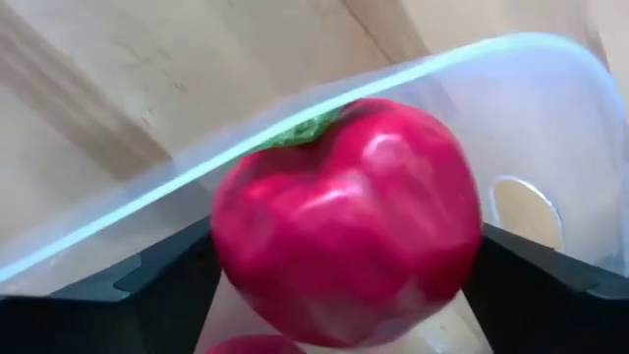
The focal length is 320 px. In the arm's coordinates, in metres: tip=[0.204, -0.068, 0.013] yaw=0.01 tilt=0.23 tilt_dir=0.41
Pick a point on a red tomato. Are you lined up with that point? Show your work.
Red tomato: pixel (344, 216)
Where the gripper would land: (342, 232)
Offset right in the picture ~ -0.011 m
Offset up in the picture ~ 0.021 m
Picture right, in the arm's axes = (cos(yaw), sin(yaw)) = (cos(0.01), sin(0.01)) = (1.000, 0.010)
Picture up, in the arm's axes = (-sin(yaw), cos(yaw)) = (-0.010, 1.000)
Move = offset right * picture right + offset up * picture up = -0.011 * (1.000, 0.010) + 0.021 * (-0.010, 1.000) = (-0.011, 0.021) m
New position = tip + move = (0.204, -0.068) + (-0.011, 0.021) = (0.193, -0.047) m
Distance to move = sqrt((-0.011)**2 + 0.021**2) = 0.024 m
Lined up (within 0.02 m)? 0.024 >= 0.02, so no
